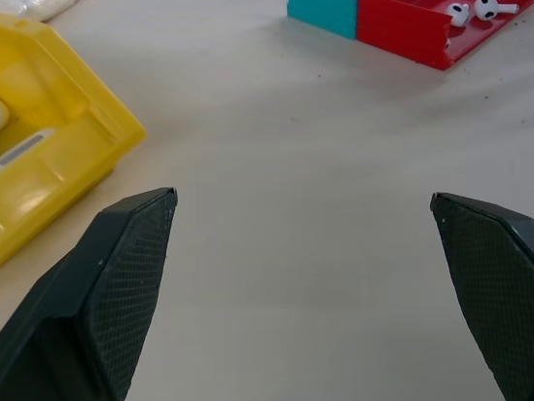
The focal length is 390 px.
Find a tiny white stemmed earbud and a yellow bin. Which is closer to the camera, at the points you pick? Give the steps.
Tiny white stemmed earbud: at (487, 8), depth ~ 29.5 cm
Yellow bin: at (29, 190), depth ~ 18.3 cm
Depths: 18.3 < 29.5
Answer: yellow bin
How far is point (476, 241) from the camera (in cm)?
8.1
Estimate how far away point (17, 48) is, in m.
0.21
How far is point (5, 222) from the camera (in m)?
0.17
